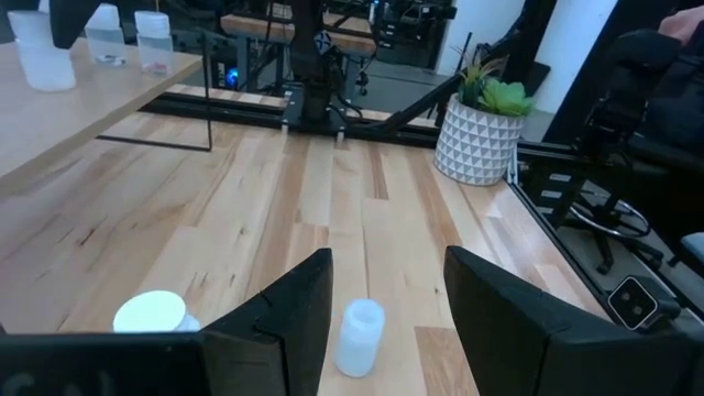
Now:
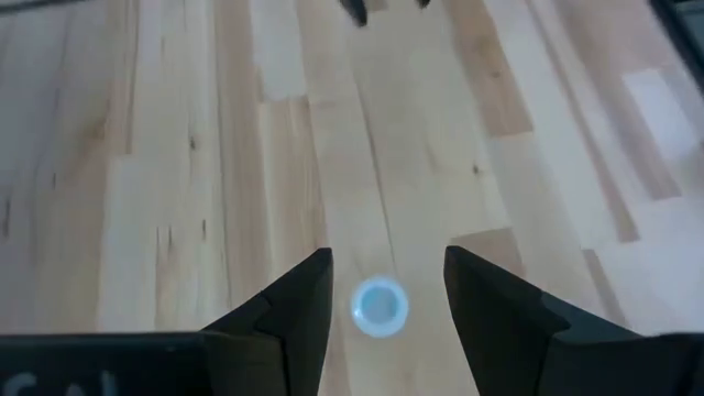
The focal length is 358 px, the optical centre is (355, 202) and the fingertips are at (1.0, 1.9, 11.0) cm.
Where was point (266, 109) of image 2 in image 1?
[299, 226]
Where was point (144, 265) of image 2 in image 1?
[176, 291]
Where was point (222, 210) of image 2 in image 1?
[249, 273]
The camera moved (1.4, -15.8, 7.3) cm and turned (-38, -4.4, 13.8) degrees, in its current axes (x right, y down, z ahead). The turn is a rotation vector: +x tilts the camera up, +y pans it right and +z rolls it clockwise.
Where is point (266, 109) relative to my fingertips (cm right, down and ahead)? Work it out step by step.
Same point in image 1: (299, 226)
Lens distortion: small
Without the rotation = (299, 226) rotated by (38, 4.4, -13.8) degrees = (295, -24)
Disparity in y = -24 − 109 = -133 px
Pixels from centre = -24 − 202 = -226 px
Depth = (focal length × move down − pixels from centre × move ahead) / disparity = (358 × (-15.8) − (-226) × 7.3) / (-133) = (-5656.4 − (-1649.8)) / (-133) = -4006.6 / (-133) = 30.1 cm
Right of the camera = (x − centre x) × depth / focal length = (266 − 355) × 30.1 / 358 = -7.5 cm
Down from the camera = (y − centre y) × depth / focal length = (109 − 202) × 30.1 / 358 = -7.8 cm
Offset = (right, down, depth) − fingertips = (-7.5, -7.8, 30.1) − (1.0, 1.9, 11.0) = (-8.5, -9.7, 19.1) cm
Between the fingers? no
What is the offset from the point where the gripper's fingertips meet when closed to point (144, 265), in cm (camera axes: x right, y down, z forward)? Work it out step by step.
Same point in image 1: (176, 291)
Lens distortion: small
Without the rotation = (176, 291) rotated by (38, 4.4, -13.8) degrees = (203, 85)
Disparity in y = 85 − 265 = -180 px
Pixels from centre = 85 − 202 = -117 px
Depth = (focal length × move down − pixels from centre × move ahead) / disparity = (358 × (-15.8) − (-117) × 7.3) / (-180) = (-5656.4 − (-854.1)) / (-180) = -4802.3 / (-180) = 26.7 cm
Right of the camera ≈ -15.9 cm
Down from the camera ≈ 4.8 cm
Offset = (right, down, depth) − fingertips = (-15.9, 4.8, 26.7) − (1.0, 1.9, 11.0) = (-16.9, 2.9, 15.7) cm
Between the fingers? no
